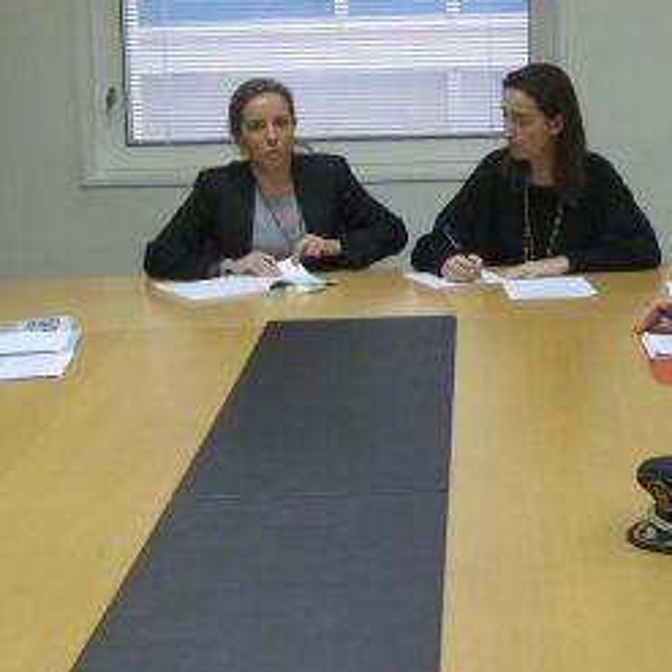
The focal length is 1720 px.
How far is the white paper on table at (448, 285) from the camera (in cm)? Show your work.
Endpoints: (409, 281), (503, 279)
True span ≈ 24.9 cm
Apparent span = √((503 − 409)² + (281 − 279)²) = 94 px
Depth = focal length × true span / apparent span = 1720 × 24.9 / 94 = 455.6 cm
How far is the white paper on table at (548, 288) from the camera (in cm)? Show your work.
Endpoints: (503, 291), (594, 287)
True span ≈ 23.1 cm
Apparent span = √((594 − 503)² + (291 − 287)²) = 91 px
Depth = focal length × true span / apparent span = 1720 × 23.1 / 91 = 436.6 cm
